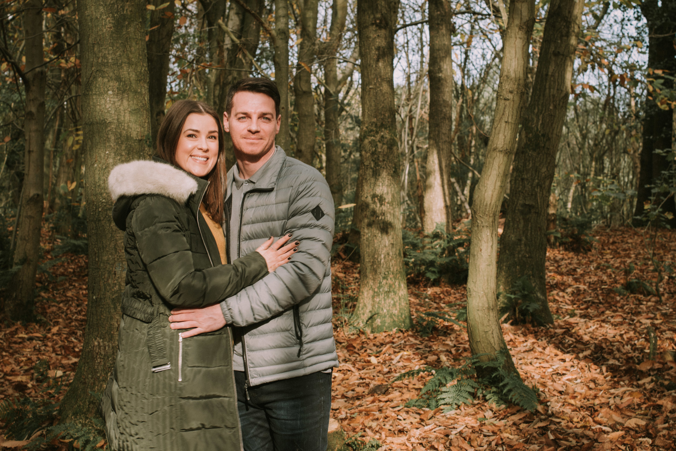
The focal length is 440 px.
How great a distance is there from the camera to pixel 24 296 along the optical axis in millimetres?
6688

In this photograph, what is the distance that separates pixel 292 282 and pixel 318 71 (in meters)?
13.7

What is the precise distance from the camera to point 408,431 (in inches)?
142

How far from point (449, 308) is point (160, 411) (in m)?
5.65

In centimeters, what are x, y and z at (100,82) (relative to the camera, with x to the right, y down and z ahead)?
(-175, -105, 324)

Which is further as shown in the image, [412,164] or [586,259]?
[412,164]

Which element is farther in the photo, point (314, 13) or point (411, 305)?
point (314, 13)

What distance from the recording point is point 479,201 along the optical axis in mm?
3678

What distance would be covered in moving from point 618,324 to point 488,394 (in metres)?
3.40

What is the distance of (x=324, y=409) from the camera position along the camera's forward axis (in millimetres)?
2068

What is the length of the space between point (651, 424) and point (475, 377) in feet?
4.48

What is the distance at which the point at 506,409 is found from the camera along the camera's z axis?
12.5 feet

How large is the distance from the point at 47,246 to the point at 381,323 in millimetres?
9429

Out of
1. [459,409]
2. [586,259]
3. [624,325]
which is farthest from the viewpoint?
[586,259]

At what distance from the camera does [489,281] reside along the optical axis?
150 inches

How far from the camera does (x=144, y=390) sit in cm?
176

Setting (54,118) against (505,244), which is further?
(54,118)

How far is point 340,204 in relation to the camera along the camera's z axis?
13430 mm

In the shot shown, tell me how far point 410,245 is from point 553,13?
487cm

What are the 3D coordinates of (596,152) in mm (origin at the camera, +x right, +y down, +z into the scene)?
(10052, -2824, 17109)

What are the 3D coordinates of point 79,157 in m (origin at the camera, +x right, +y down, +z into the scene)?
(-6.99, -1.84, 11.93)

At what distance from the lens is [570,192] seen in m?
21.1

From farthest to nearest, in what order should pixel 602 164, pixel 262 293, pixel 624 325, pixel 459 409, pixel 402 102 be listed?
pixel 602 164, pixel 402 102, pixel 624 325, pixel 459 409, pixel 262 293
